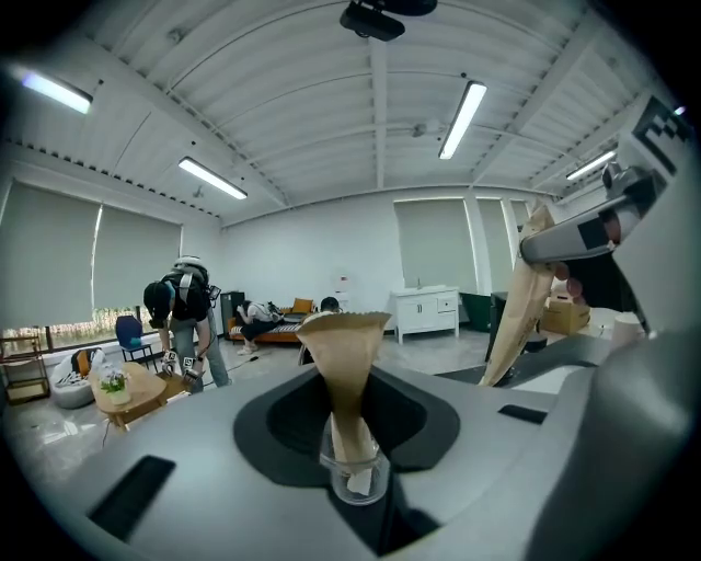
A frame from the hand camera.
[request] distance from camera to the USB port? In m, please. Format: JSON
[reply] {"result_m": null}
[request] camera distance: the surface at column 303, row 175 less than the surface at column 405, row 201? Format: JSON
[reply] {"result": true}
